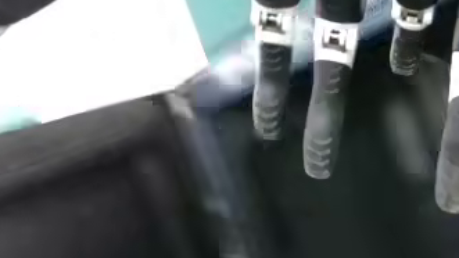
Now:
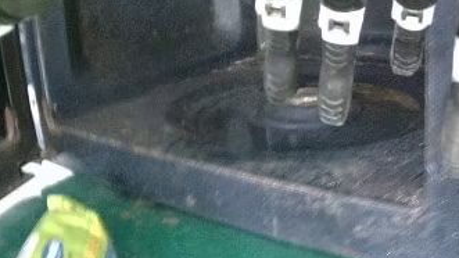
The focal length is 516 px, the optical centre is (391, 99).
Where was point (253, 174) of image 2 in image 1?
out of view
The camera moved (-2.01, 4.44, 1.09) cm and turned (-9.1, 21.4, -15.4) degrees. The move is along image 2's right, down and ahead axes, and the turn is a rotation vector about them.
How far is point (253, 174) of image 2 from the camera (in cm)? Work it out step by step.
Same point in image 1: out of view, so can't triangulate
Depth ≈ 26.4 cm
